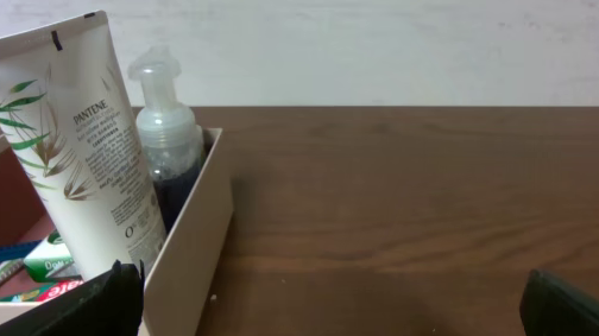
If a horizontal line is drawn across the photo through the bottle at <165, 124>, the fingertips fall below it.
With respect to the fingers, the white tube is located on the left.
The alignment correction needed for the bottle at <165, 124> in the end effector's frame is 0.119 metres to the left and 0.021 metres down.
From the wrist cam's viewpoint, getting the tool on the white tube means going up.
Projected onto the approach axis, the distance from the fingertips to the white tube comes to 0.088 metres.
